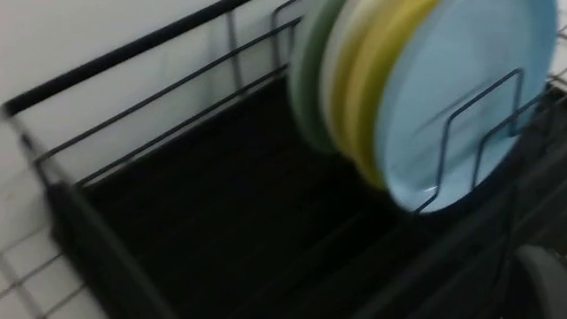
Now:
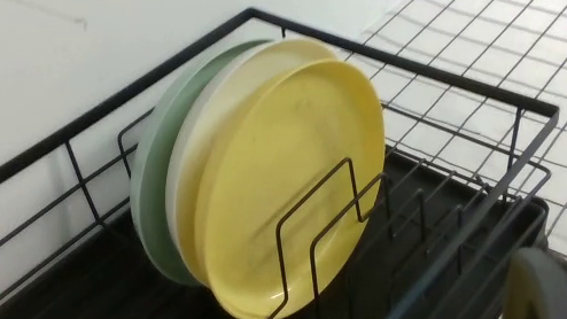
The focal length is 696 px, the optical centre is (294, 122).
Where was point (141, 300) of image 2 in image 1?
[272, 162]
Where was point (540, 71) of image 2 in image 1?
out of view
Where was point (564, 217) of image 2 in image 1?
out of view
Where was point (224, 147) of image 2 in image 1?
[384, 20]
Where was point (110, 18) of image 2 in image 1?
out of view
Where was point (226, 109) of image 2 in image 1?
out of view
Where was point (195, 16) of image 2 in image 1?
out of view
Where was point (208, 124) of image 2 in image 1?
out of view
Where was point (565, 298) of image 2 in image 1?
on the gripper
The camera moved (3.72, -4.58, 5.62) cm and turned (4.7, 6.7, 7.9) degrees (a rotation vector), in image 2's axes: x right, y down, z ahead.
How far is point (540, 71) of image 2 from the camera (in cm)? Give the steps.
In image 1: out of view, so can't triangulate
Depth by eye: about 74.7 cm
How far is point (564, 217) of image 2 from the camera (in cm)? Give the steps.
In image 1: out of view, so can't triangulate
Depth by eye: about 59.5 cm
